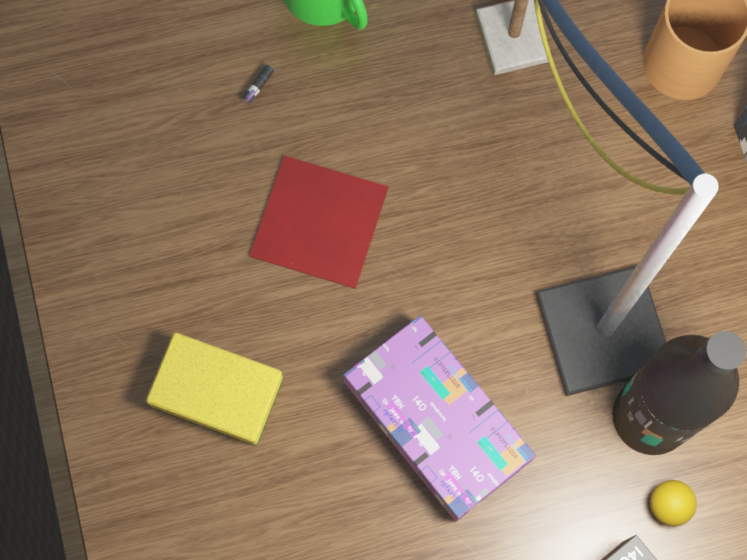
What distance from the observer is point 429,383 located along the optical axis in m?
1.369

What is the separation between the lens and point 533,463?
54.77 inches

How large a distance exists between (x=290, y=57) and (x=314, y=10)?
0.056 meters

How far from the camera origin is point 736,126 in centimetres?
147.0

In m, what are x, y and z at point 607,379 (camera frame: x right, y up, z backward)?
(0.223, -0.095, -1.397)

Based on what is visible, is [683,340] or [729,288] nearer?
[683,340]

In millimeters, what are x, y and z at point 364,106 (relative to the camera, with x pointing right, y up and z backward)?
(-9, 176, -1483)

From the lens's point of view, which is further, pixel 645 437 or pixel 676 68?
pixel 676 68

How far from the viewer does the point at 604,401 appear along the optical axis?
4.615ft

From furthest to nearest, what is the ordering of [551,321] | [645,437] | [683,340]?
[551,321] → [645,437] → [683,340]

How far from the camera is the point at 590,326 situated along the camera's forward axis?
1410mm

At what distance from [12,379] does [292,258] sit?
70.1 cm

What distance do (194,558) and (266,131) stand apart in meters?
0.429

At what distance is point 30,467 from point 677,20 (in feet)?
3.407

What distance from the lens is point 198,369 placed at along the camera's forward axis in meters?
1.381

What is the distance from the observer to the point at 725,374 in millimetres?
1134

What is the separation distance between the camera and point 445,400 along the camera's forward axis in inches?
53.74
